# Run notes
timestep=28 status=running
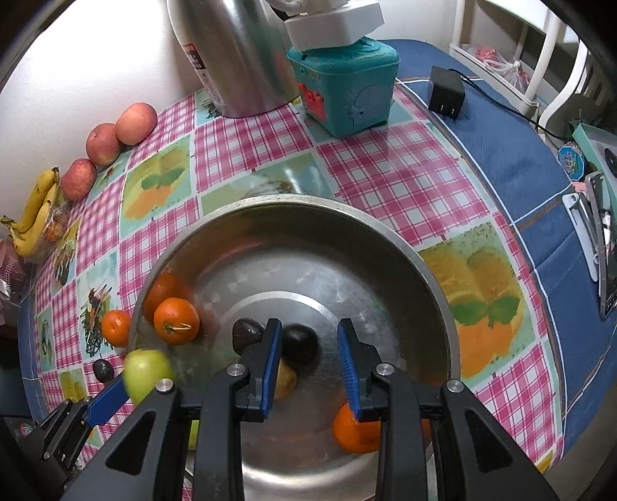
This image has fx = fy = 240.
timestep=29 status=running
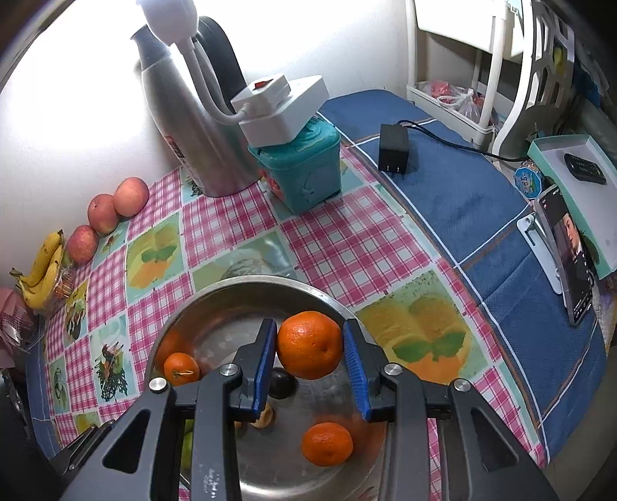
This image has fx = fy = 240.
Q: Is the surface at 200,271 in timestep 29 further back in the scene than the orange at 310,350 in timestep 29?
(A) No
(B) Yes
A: B
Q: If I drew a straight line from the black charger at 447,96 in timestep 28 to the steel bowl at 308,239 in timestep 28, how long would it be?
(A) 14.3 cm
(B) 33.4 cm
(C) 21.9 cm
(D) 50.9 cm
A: C
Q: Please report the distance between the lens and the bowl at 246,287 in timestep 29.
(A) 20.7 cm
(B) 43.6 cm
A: A
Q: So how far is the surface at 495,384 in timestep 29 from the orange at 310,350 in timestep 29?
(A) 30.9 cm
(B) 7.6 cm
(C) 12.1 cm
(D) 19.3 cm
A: D
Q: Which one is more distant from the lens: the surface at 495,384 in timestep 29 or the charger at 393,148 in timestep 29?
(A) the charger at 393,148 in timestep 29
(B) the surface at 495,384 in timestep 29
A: A
